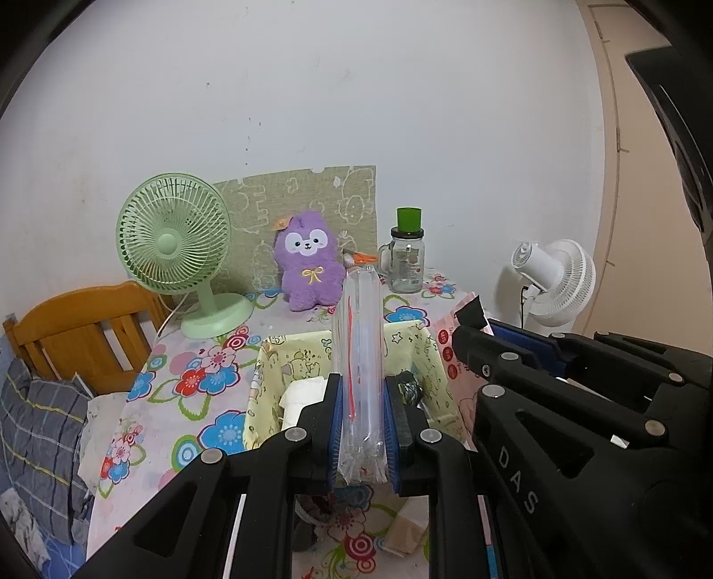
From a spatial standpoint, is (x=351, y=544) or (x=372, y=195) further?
(x=372, y=195)

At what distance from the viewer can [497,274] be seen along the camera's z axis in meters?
0.84

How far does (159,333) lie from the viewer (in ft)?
1.56

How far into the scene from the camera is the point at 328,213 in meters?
0.62

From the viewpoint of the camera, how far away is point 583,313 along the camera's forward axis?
995 millimetres

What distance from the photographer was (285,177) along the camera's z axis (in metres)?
0.55

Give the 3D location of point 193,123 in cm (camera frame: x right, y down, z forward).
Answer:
(-37.0, -41.9, 41.9)

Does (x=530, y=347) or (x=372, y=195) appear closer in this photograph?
(x=530, y=347)

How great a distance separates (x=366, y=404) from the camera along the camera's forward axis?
4.00 inches

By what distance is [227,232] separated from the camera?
404 mm

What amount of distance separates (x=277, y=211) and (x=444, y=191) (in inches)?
16.99

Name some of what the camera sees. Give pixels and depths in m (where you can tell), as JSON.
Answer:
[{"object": "clear plastic zip bag", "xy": [360, 356]}, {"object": "pink packet", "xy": [450, 356]}, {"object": "purple plush toy", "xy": [308, 263], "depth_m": 0.539}, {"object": "green desk fan", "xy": [178, 250], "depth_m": 0.355}, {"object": "yellow cartoon-print fabric box", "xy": [268, 379], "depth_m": 0.276}, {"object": "wooden chair", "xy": [80, 330]}]

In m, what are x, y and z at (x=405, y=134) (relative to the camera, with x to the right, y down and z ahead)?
(0.112, -0.431, 0.564)

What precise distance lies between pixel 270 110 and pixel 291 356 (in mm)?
529

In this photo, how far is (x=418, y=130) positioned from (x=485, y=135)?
21.8 cm

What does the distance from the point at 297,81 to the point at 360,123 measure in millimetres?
182

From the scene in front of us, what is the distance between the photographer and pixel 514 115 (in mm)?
579

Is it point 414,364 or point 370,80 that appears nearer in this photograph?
point 414,364
